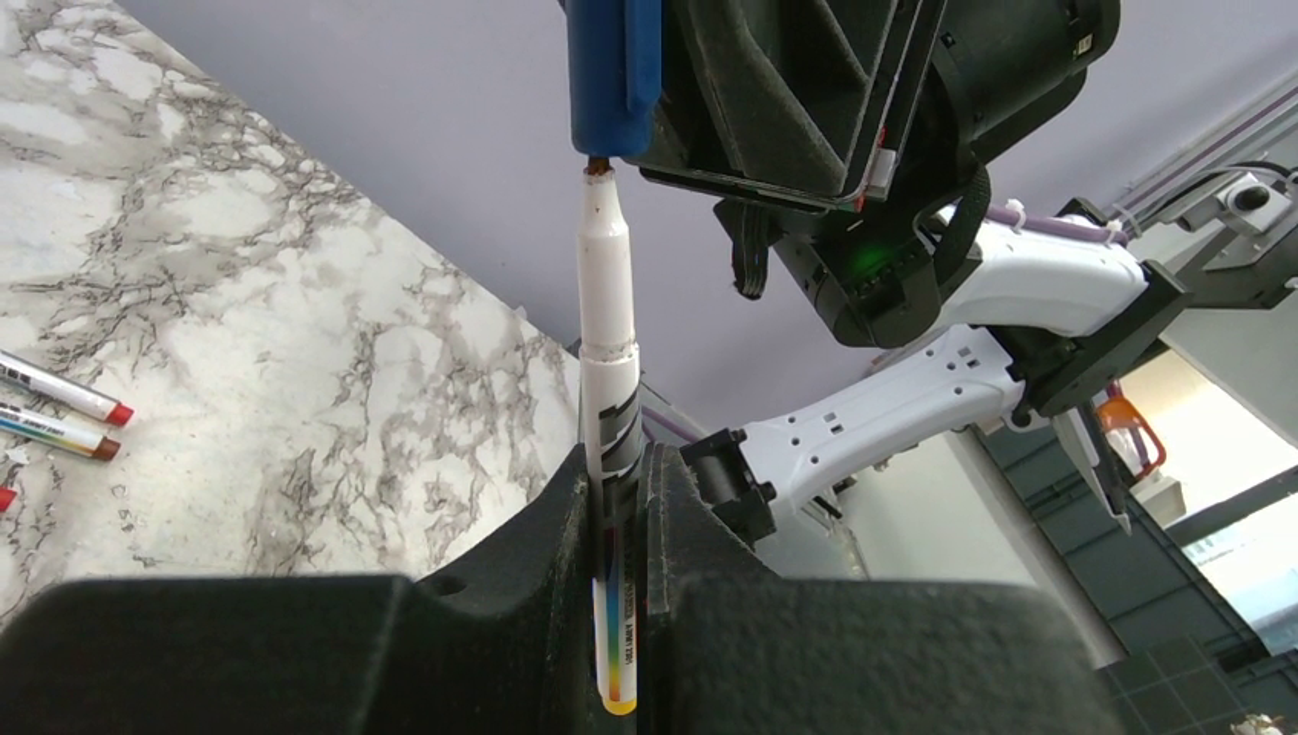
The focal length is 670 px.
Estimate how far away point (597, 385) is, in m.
0.11
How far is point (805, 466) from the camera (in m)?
0.46
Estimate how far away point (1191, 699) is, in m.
1.69
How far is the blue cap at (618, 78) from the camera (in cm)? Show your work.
Physical size ≈ 1.1 cm
Endpoints: (570, 78), (660, 78)
Size in pixels = 660 − 570 = 90 px
Distance from the camera = focal length × physical size / size in pixels = 670 × 1.1 / 90 = 8.2 cm
